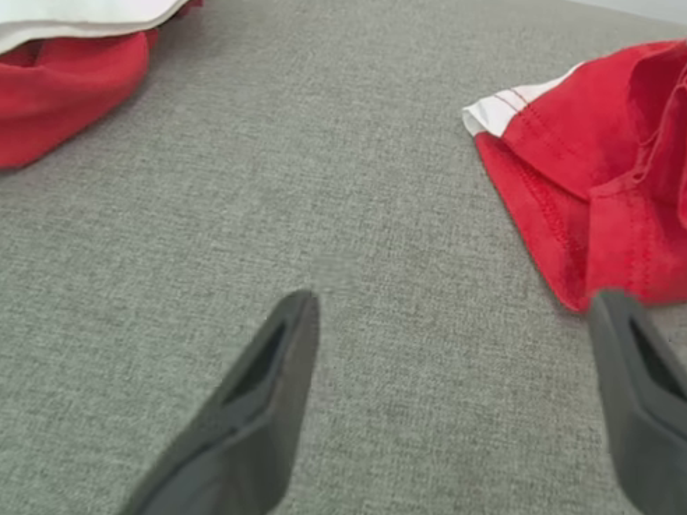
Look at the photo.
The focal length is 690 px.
The surface at (652, 244) sits 6.9 inches from the camera.
The surface at (232, 7) sits 12.7 inches from the camera.
The surface at (231, 115) sits 9.8 inches from the camera.
The surface at (515, 469) sits 6.2 inches from the camera.
The surface at (240, 173) sits 8.9 inches from the camera.
